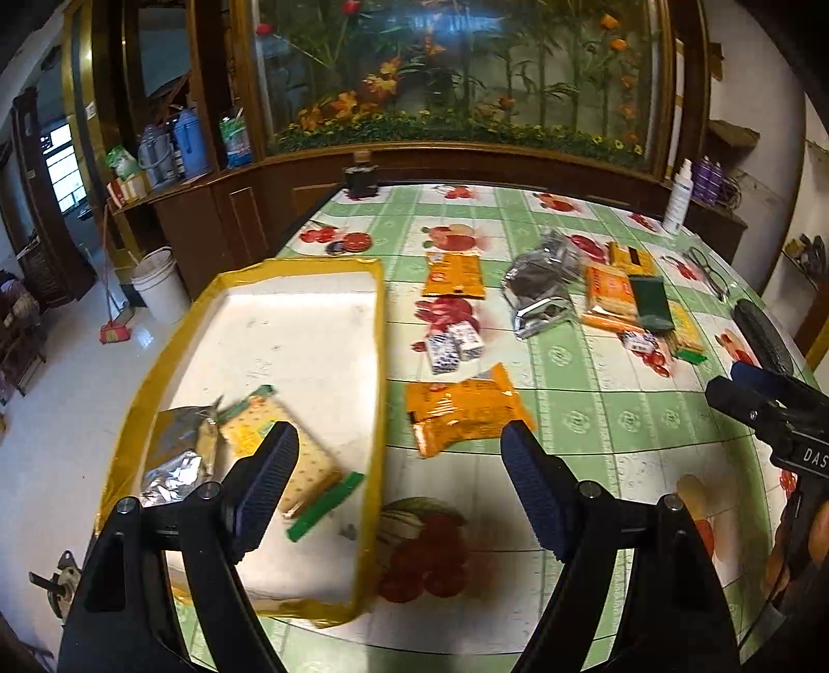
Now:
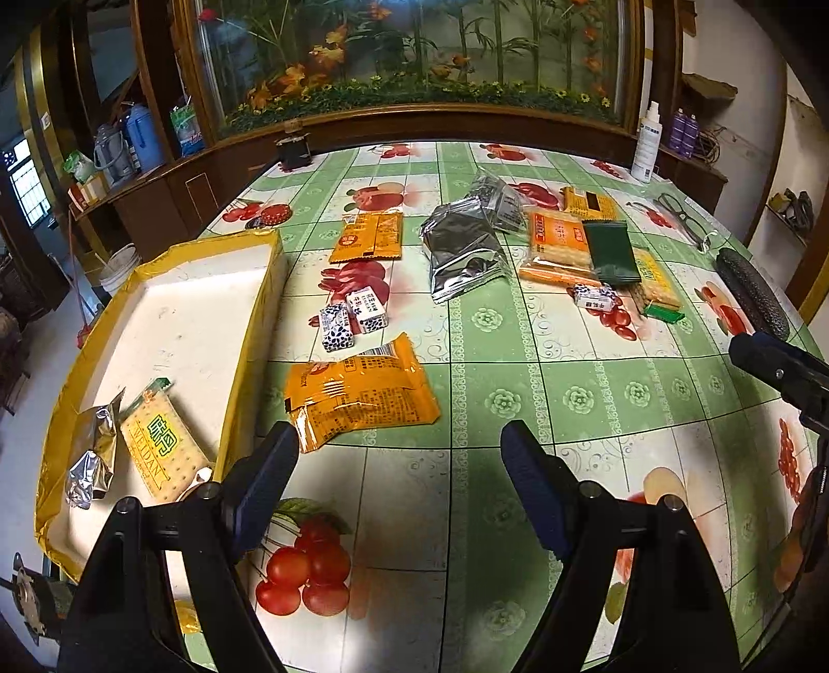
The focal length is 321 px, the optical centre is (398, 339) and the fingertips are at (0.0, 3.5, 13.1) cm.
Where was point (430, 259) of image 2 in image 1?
[513, 302]
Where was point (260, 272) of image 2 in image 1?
[362, 296]
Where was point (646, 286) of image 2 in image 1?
[678, 333]
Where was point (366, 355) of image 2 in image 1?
[478, 379]
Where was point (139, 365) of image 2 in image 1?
[229, 370]
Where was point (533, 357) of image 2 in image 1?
[595, 387]
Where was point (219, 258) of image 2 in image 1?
[316, 278]
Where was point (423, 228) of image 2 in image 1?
[506, 274]
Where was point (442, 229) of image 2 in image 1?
[524, 277]
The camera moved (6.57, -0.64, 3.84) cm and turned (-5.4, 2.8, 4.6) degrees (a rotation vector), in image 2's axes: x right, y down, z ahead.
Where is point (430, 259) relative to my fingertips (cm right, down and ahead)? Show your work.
Same point in image 1: (513, 302)
Lens distortion: too large to triangulate
Depth ≈ 24.3 cm
Right of the camera ≈ 2.5 cm
Down from the camera ≈ -6.2 cm
Offset = (right, down, depth) - fingertips = (2.5, -6.2, 24.3) - (0.0, 3.5, 13.1) = (2.5, -9.7, 11.2) cm
Between the fingers? no
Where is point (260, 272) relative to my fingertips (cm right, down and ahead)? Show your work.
Same point in image 1: (362, 296)
Lens distortion: too large to triangulate
Depth ≈ 27.0 cm
Right of the camera ≈ -12.7 cm
Down from the camera ≈ -6.2 cm
Offset = (right, down, depth) - fingertips = (-12.7, -6.2, 27.0) - (0.0, 3.5, 13.1) = (-12.7, -9.7, 13.9) cm
Between the fingers? no
